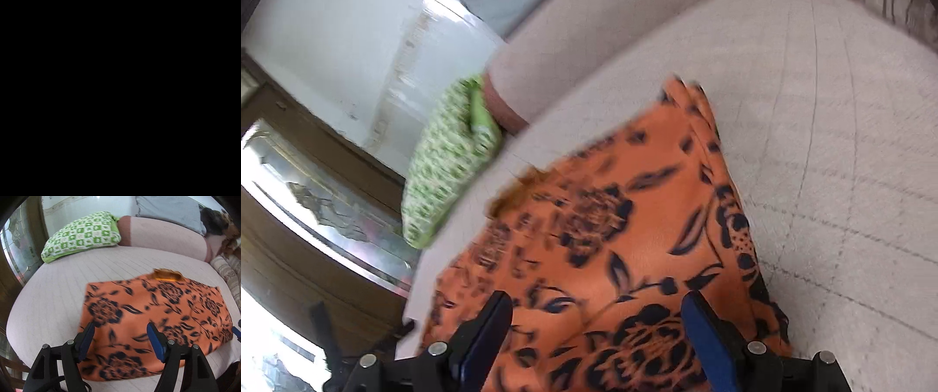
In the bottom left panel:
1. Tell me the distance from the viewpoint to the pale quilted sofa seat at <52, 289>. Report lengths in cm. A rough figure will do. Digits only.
28
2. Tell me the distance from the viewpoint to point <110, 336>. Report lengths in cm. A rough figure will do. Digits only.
16
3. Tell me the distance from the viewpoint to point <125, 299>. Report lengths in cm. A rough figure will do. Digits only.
21
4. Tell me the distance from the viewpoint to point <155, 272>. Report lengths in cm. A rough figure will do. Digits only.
27
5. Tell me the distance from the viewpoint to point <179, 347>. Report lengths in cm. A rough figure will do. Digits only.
6
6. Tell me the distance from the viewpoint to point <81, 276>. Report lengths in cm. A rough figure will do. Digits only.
32
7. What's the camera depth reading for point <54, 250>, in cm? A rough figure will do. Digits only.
40
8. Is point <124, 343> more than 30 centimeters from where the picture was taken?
No
